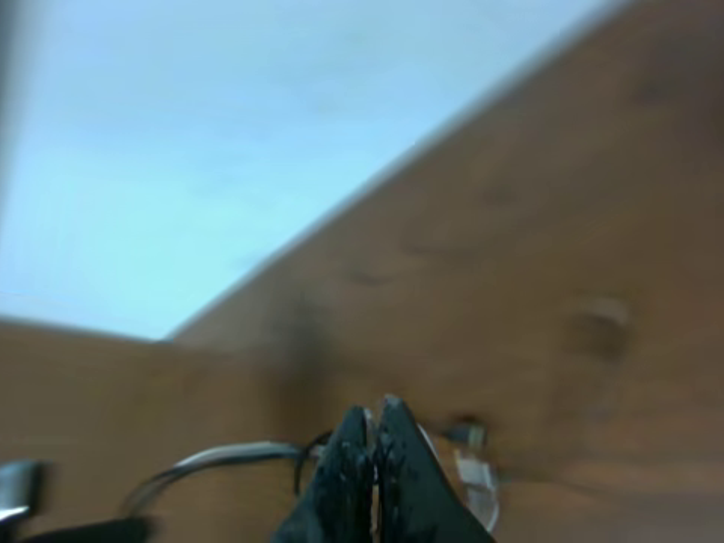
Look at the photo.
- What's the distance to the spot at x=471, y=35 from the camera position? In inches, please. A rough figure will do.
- Roughly 16 in.
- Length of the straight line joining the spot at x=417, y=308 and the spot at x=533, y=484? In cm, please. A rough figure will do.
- Roughly 19 cm.
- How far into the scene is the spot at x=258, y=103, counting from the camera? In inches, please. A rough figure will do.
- Roughly 18 in.
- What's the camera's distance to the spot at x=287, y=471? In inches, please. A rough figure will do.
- Roughly 23 in.
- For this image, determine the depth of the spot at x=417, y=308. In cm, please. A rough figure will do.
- Roughly 47 cm.
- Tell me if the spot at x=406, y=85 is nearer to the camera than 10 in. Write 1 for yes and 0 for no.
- 0
